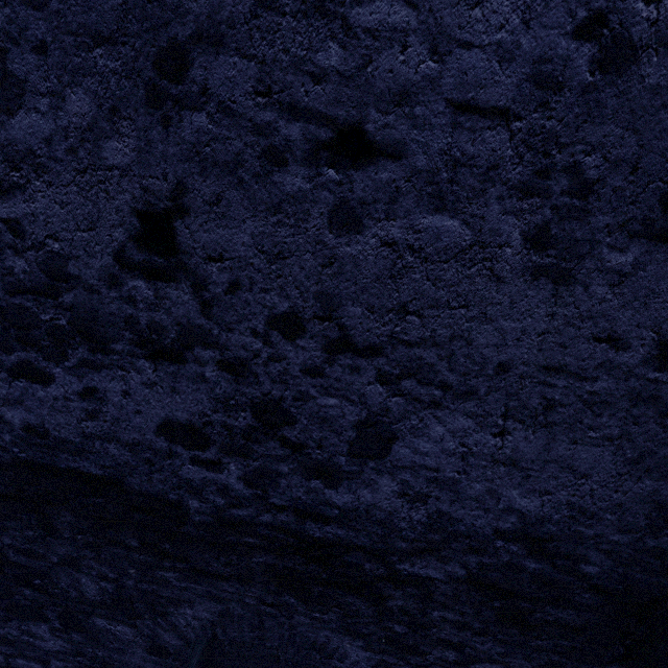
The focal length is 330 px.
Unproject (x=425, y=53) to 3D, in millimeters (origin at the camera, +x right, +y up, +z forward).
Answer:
(357, 1095, 1305)

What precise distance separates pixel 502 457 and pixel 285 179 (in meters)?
1.68

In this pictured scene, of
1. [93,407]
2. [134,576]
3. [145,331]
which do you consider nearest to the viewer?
[145,331]

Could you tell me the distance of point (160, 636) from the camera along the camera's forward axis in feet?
7.04

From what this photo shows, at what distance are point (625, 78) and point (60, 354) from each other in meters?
2.80

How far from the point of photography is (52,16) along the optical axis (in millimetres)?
1430

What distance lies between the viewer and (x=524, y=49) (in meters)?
1.27

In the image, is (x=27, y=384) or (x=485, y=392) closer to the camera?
(x=485, y=392)

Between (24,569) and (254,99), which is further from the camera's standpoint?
(24,569)

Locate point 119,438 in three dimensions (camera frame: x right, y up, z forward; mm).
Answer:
(-1178, -576, 1834)

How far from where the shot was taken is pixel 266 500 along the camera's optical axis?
6.04ft

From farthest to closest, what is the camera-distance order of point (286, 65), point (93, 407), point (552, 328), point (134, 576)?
point (134, 576) → point (93, 407) → point (552, 328) → point (286, 65)

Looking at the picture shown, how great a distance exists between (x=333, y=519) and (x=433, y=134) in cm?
193

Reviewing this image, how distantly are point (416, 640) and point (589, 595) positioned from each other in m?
0.98

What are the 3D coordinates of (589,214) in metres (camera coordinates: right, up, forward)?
(1.06, 0.49, 1.38)

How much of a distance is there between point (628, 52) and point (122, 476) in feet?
9.92

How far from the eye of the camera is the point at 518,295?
1.48 metres

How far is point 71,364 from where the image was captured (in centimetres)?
176

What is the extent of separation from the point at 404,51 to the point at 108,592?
331 centimetres

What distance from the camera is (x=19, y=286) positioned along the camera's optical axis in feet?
5.57

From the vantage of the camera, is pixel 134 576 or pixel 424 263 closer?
pixel 424 263

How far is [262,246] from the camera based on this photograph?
1.53 meters

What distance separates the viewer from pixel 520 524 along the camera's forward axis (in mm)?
1735
